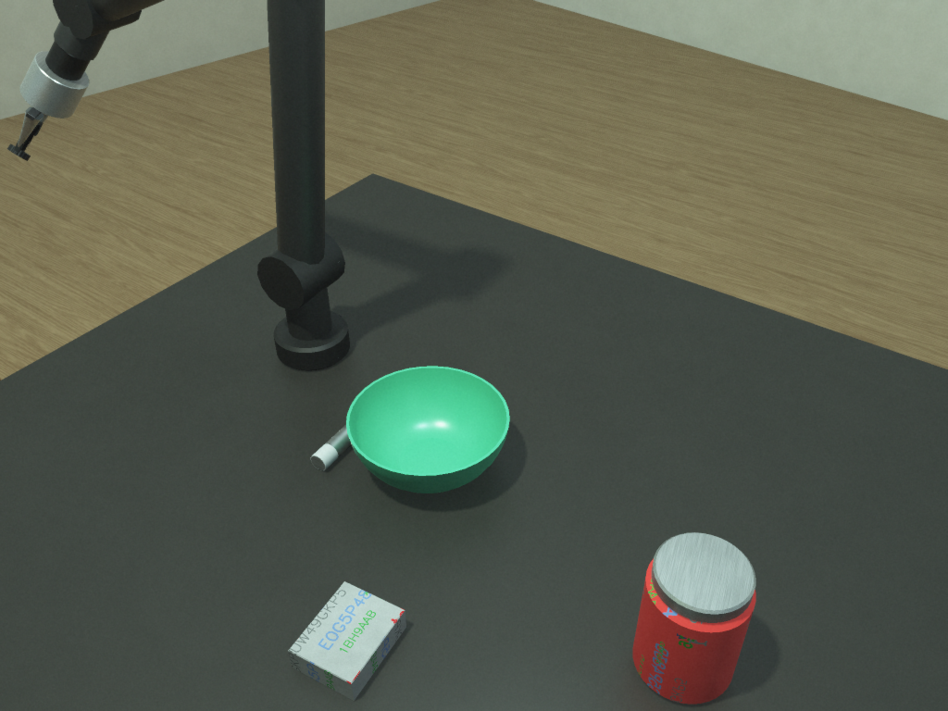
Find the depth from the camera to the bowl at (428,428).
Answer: 98.7 cm
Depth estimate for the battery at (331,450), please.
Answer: 94.3 cm
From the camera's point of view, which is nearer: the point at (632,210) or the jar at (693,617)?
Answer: The jar at (693,617)
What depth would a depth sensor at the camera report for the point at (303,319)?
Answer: 105.4 cm
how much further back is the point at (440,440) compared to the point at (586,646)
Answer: 20.4 cm
